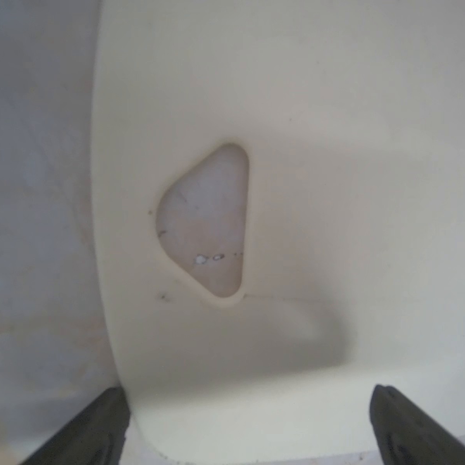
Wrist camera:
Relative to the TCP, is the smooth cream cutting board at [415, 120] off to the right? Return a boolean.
true
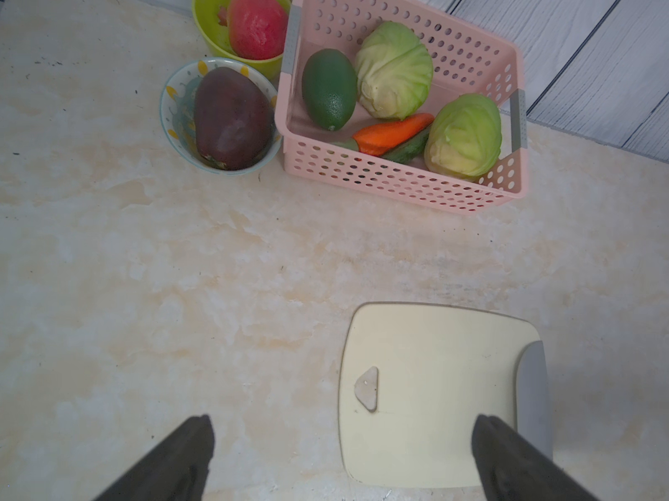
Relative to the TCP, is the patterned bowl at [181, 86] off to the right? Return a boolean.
false
